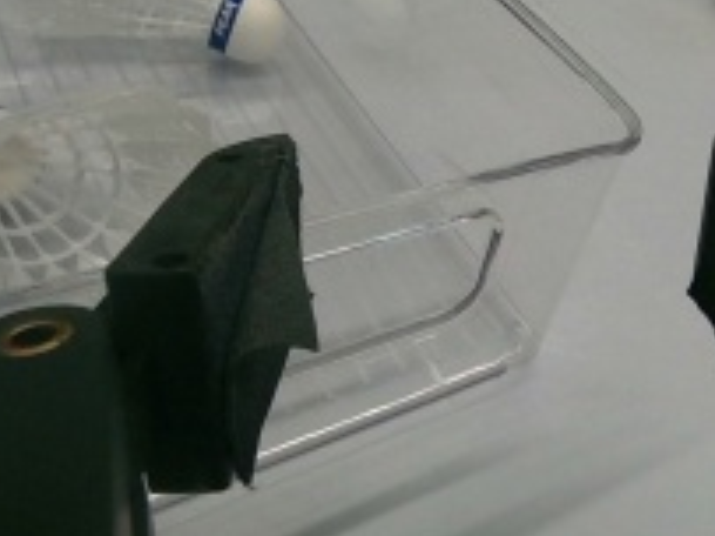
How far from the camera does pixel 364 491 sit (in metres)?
0.18

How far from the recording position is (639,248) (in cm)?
24.5

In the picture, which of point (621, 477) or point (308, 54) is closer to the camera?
point (621, 477)

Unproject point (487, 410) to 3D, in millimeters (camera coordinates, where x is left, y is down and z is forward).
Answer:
(-34, 37, 196)

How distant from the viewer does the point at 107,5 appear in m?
0.25

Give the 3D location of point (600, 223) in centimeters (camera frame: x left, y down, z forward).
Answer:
(-8.2, -1.5, 25.1)

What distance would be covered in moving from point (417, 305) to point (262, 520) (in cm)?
5.8

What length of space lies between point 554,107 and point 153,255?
0.417 ft

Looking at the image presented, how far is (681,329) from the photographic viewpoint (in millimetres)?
222

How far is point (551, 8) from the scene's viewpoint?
352mm

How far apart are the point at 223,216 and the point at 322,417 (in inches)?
4.23

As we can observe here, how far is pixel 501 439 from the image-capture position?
190 millimetres

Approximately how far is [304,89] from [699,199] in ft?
0.49

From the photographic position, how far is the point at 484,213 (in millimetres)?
138

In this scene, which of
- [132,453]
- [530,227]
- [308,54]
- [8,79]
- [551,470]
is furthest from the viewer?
[308,54]

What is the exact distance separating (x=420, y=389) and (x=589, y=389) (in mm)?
48

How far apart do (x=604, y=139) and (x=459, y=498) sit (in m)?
0.09

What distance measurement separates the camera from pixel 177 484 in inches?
3.35

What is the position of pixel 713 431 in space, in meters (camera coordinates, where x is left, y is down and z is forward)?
(-0.097, 0.045, 0.198)

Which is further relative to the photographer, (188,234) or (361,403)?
(361,403)

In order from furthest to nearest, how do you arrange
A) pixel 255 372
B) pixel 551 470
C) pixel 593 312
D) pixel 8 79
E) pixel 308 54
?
pixel 308 54, pixel 8 79, pixel 593 312, pixel 551 470, pixel 255 372

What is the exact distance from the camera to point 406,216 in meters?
0.14

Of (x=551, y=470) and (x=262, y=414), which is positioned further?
(x=551, y=470)
